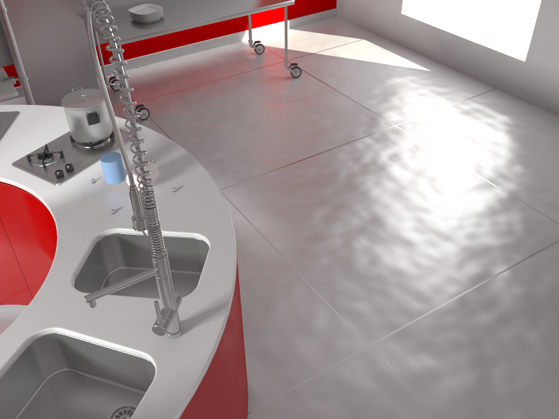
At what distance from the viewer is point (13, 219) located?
2386 millimetres

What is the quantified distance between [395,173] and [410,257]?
32.1 inches

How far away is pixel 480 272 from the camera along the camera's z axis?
3032 millimetres

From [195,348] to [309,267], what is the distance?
157 cm

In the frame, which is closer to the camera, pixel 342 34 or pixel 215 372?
pixel 215 372

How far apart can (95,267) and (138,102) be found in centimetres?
299

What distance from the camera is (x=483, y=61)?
4.76 metres

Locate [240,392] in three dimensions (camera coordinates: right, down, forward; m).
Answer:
(-0.14, 0.65, 2.01)

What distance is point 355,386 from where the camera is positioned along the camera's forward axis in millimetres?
2484

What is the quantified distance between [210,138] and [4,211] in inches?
78.8

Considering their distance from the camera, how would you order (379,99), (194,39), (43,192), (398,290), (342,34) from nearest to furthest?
1. (43,192)
2. (398,290)
3. (379,99)
4. (194,39)
5. (342,34)

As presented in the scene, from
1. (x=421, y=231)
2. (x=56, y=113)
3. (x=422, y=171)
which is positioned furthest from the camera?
(x=422, y=171)

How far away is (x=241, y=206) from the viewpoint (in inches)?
138

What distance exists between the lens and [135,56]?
5205mm

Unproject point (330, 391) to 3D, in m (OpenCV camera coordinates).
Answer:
(0.22, 0.79, 2.46)

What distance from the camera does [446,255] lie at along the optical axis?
3142 millimetres

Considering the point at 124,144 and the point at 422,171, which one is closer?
the point at 124,144

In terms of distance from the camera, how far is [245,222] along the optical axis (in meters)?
3.39

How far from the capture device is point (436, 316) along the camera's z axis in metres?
2.79

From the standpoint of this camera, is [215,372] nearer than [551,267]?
Yes

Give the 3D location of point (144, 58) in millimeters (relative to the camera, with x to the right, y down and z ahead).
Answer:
(-1269, -1411, 5237)

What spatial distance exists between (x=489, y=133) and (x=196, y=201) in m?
2.83

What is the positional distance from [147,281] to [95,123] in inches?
29.3
